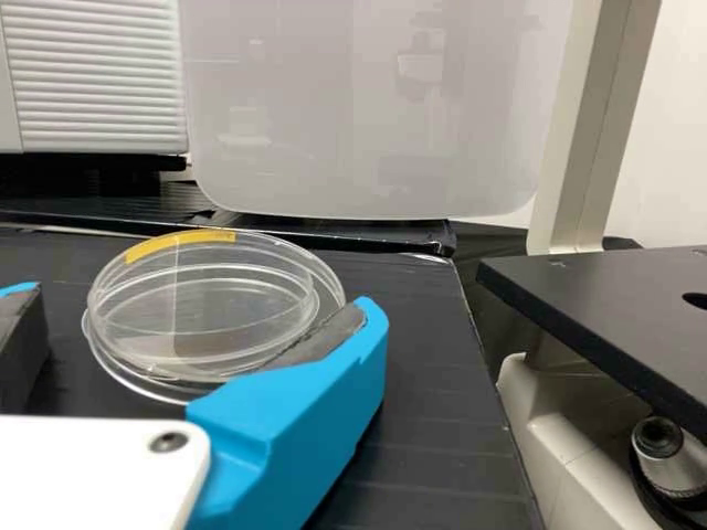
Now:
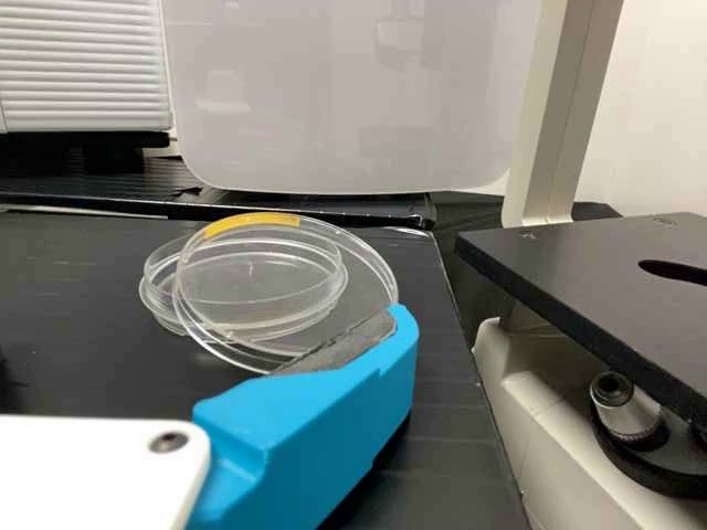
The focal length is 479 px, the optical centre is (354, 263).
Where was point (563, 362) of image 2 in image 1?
[597, 405]
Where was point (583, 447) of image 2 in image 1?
[622, 503]
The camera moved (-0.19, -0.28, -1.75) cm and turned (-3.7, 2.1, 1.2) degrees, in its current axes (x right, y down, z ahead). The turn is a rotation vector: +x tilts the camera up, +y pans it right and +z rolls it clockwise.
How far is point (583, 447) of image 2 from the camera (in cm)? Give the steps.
Same point in image 1: (622, 503)
Lens distortion: small
With the camera's turn undone = (622, 503) rotated by (3.7, -2.1, -1.2) degrees = (597, 456)
Disparity in x = 597 - 583 = 14 px
Pixels from centre = 597 - 354 = 243 px
Depth = (focal length * move right - pixels from centre * move ahead) / disparity = (479 * (-0.19) - 243 * (-1.75)) / 14 = (-91.01 - (-425.25)) / 14 = 334.24 / 14 = 23.9 cm
